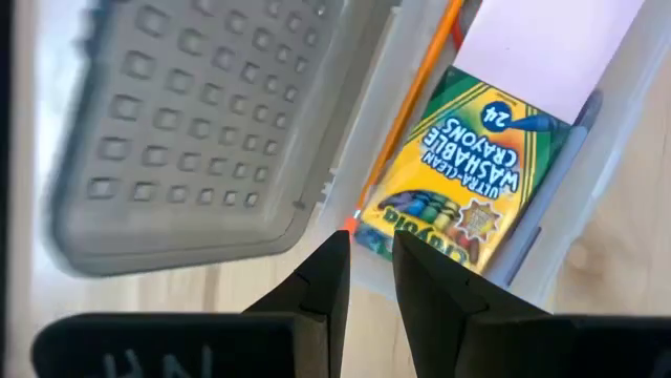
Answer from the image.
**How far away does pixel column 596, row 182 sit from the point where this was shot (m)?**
0.198 m

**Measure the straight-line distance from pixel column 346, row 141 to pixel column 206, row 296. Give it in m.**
0.164 m

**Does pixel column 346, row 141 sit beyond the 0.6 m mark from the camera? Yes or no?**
no

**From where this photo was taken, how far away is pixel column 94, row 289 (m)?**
0.298 m

